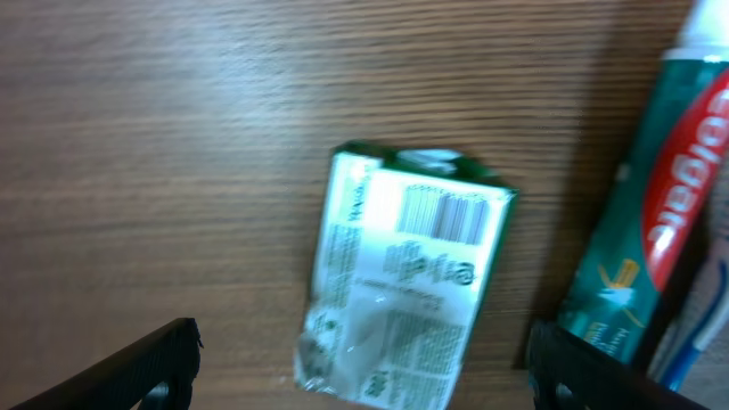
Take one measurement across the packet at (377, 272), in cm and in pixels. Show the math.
True size ≈ 5.5 cm
Endpoints: (314, 260), (483, 292)
Size in pixels = sqrt((483 - 314)^2 + (292 - 260)^2) = 172 px
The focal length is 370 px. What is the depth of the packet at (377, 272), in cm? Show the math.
Distance from the camera = focal length * true size / size in pixels = 370 * 5.5 / 172 = 11.8 cm
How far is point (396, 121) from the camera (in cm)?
13.0
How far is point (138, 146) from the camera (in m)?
0.142
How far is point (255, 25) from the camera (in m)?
0.126
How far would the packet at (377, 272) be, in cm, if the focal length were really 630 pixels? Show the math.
Distance from the camera = focal length * true size / size in pixels = 630 * 5.5 / 172 = 20.1 cm
